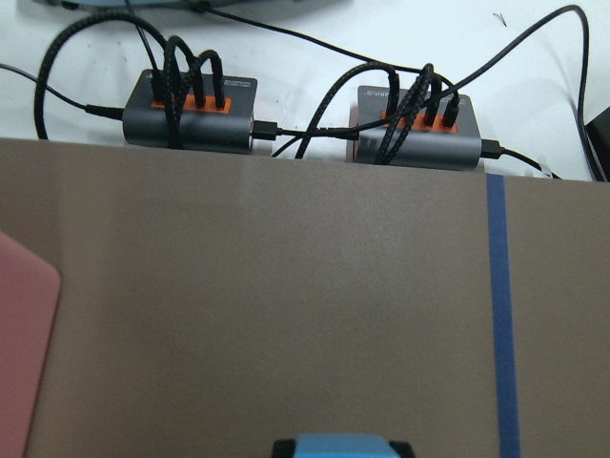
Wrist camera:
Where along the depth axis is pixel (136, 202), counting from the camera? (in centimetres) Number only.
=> 23.1
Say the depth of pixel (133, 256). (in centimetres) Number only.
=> 22.3
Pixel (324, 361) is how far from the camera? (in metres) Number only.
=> 0.214
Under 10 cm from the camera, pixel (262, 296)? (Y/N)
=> N.
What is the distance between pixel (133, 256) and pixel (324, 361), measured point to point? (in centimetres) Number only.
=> 10.9
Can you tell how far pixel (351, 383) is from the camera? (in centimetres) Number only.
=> 21.2
